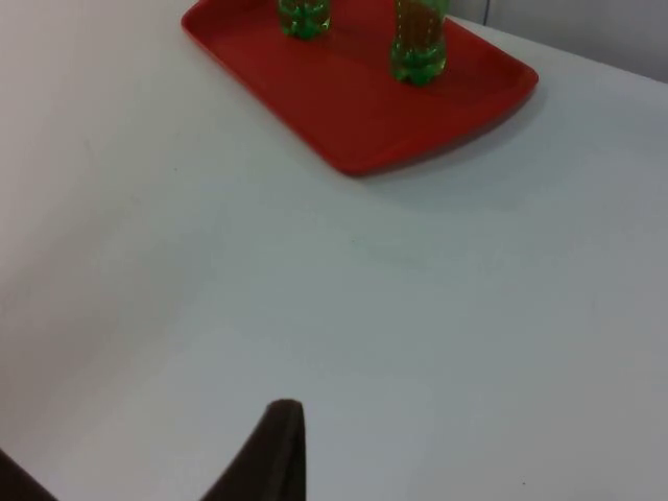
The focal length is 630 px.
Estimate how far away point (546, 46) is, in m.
0.726
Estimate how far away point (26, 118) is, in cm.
65.5
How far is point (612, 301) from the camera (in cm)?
48.5
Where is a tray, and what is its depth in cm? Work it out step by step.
Pixel: (328, 86)
Edges: (247, 87), (532, 87)
Size in pixels = 532 - 247 = 285 px
Real size ~ 29.0 cm
Distance = focal length * real size / size in pixels = 630 * 29.0 / 285 = 64.1 cm
